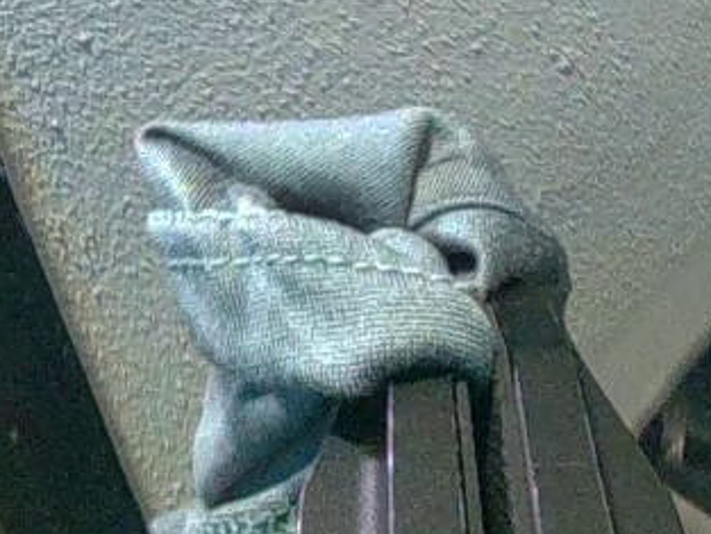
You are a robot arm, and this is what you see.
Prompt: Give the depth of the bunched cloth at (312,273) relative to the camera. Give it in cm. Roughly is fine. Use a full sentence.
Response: The bunched cloth at (312,273) sits 9cm from the camera.

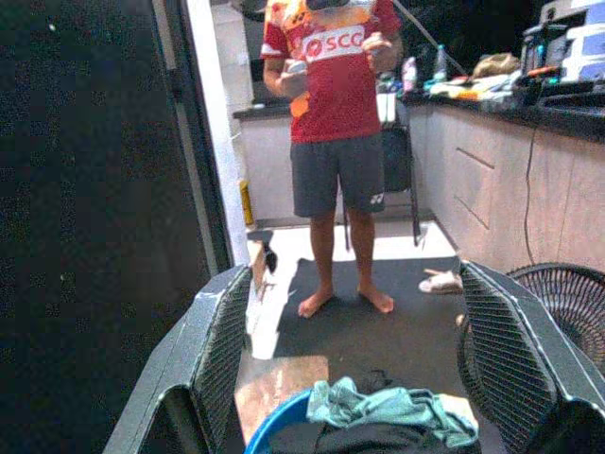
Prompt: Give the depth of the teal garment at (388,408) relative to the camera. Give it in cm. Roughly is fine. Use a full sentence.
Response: The teal garment at (388,408) sits 47cm from the camera.

